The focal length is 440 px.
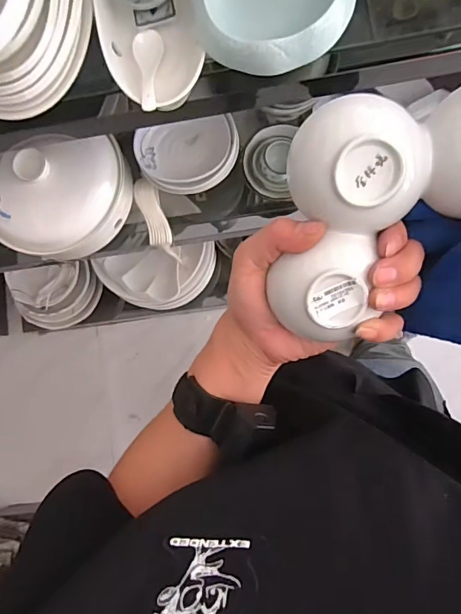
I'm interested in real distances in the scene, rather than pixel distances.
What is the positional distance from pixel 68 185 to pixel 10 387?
103.2cm

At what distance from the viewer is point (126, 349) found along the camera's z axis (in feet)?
5.30

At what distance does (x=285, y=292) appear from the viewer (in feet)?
0.97

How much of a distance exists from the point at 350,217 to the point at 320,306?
0.192 ft

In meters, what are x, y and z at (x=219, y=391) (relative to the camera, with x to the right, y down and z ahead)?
(-0.009, 0.067, 0.356)

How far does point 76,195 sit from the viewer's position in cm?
83.7

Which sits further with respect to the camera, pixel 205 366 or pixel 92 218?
pixel 92 218

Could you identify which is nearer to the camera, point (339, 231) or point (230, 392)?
point (339, 231)

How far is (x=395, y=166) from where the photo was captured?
25.0 centimetres

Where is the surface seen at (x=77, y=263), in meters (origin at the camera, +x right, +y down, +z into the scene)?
(-0.447, -0.128, 1.296)

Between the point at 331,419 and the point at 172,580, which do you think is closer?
the point at 172,580

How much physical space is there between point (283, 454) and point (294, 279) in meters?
0.12

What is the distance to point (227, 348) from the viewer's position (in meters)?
0.35

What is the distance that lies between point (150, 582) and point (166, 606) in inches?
0.65

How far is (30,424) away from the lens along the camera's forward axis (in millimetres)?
1603

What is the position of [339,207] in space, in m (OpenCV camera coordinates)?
(0.065, -0.060, 0.264)

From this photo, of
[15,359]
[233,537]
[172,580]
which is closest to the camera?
[172,580]

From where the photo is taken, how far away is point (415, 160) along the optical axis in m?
0.26

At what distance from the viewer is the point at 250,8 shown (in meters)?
0.50

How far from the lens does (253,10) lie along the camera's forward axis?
502mm

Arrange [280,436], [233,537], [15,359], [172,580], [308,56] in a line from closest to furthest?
[172,580] → [233,537] → [280,436] → [308,56] → [15,359]

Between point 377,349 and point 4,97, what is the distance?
30.68 inches

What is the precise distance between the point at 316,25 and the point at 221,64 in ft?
0.38
